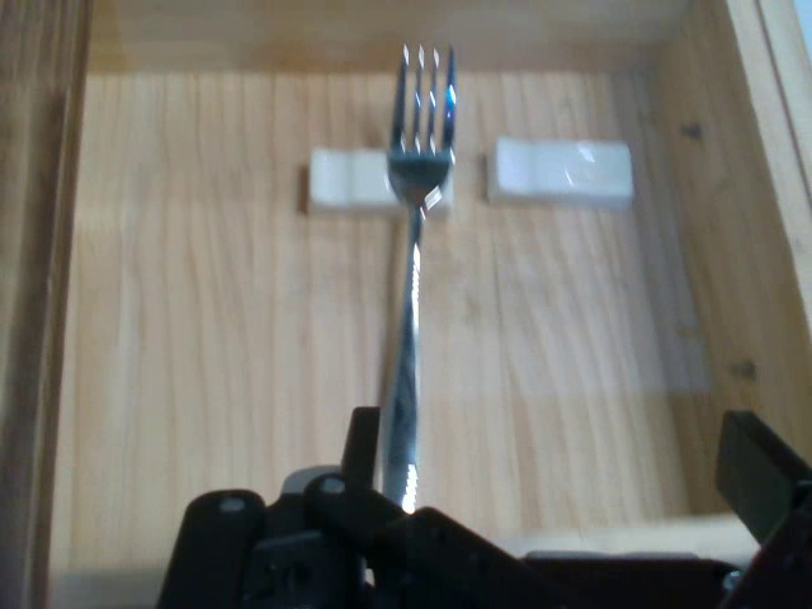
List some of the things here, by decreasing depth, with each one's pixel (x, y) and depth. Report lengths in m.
silver fork: [419, 164]; 0.386 m
wooden drawer: [175, 327]; 0.370 m

